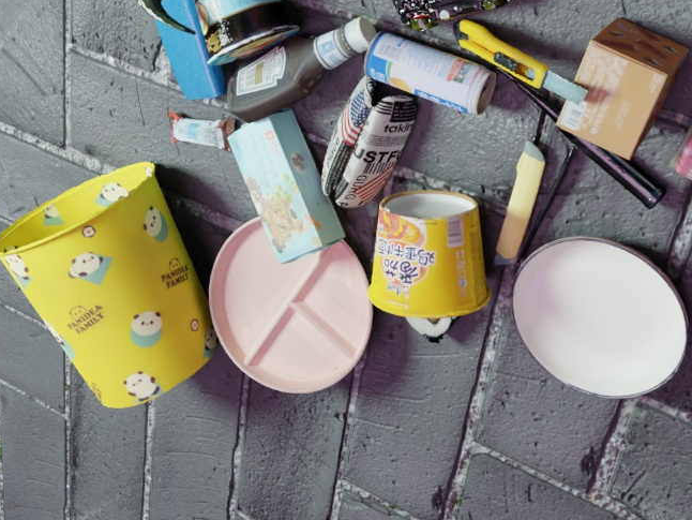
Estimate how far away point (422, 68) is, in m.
1.024
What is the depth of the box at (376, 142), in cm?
113.0
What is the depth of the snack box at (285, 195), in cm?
118.3
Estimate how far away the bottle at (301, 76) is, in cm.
111.8
